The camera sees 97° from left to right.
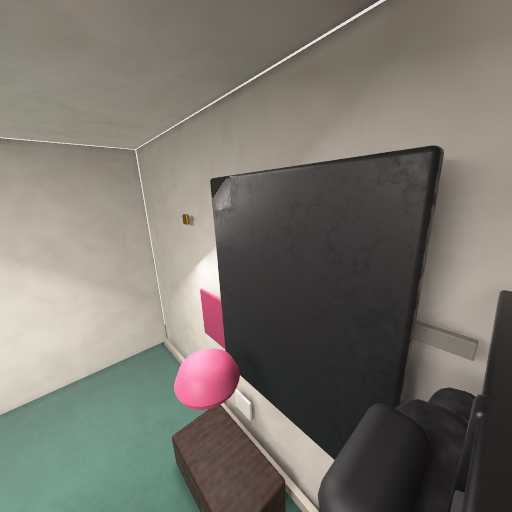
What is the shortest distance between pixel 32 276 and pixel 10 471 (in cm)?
162.9

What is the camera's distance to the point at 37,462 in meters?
1.874

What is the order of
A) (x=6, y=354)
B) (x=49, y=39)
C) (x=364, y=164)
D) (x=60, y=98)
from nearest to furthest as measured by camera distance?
(x=364, y=164) → (x=49, y=39) → (x=60, y=98) → (x=6, y=354)

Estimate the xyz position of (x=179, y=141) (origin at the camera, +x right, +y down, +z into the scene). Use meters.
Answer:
(-0.631, -0.945, 1.856)

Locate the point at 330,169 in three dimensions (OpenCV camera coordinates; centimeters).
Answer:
(24.6, -28.6, 74.4)

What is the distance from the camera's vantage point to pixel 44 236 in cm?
229.5

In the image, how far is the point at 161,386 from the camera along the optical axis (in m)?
2.577

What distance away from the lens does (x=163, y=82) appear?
1152 mm

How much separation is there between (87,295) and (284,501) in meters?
2.700

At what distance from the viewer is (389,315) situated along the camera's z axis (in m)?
0.700

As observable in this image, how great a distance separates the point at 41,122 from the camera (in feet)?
5.420

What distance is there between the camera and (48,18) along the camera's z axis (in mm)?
721

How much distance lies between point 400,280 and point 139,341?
339.0 cm

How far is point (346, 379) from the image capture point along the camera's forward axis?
2.858 feet

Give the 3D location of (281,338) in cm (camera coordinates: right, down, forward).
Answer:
(12.6, 40.7, 110.9)

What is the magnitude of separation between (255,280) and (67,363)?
2.848 metres

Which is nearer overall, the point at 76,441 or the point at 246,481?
the point at 246,481

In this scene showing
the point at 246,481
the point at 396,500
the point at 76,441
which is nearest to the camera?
the point at 396,500

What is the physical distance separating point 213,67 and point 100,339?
3.122 m

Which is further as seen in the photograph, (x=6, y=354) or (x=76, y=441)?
(x=6, y=354)

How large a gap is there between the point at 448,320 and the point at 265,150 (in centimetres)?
106.8

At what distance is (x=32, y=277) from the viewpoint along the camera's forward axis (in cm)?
228.7

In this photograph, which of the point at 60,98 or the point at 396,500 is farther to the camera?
the point at 60,98
